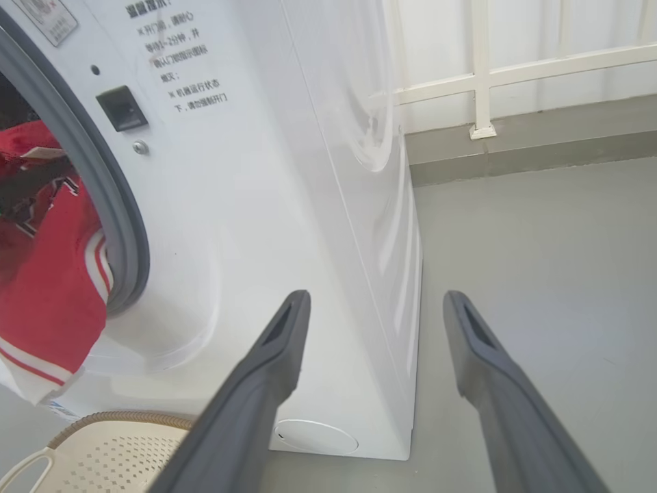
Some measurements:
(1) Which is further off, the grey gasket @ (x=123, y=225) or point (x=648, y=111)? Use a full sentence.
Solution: In this photo, of the grey gasket @ (x=123, y=225) and point (x=648, y=111), the more distant one is point (x=648, y=111).
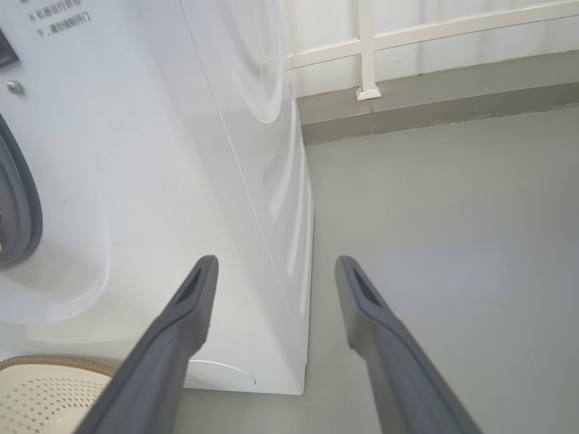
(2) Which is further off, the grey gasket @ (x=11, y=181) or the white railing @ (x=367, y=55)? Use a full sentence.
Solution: In this photo, of the grey gasket @ (x=11, y=181) and the white railing @ (x=367, y=55), the more distant one is the white railing.
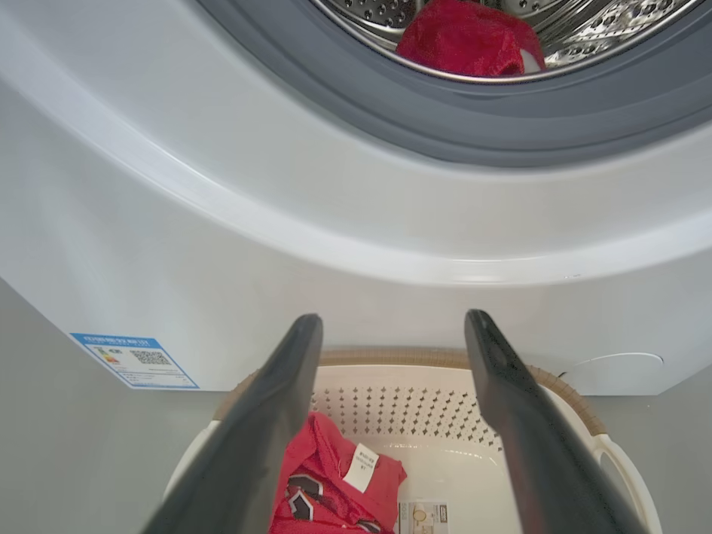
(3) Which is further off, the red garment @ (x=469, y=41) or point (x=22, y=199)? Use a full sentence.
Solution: In this photo, of the red garment @ (x=469, y=41) and point (x=22, y=199), the more distant one is the red garment @ (x=469, y=41).
